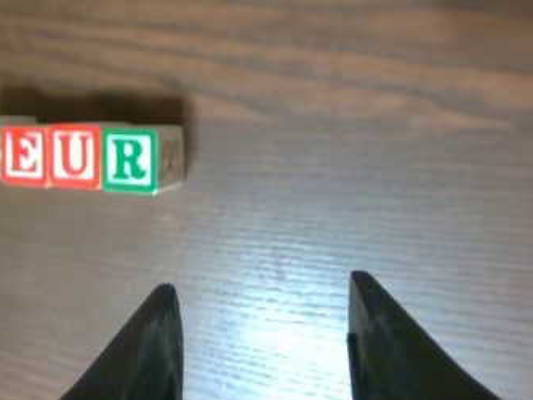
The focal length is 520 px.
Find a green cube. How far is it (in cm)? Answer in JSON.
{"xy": [144, 149], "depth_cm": 24.0}
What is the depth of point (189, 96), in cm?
26.5
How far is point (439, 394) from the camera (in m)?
0.06
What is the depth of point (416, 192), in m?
0.23
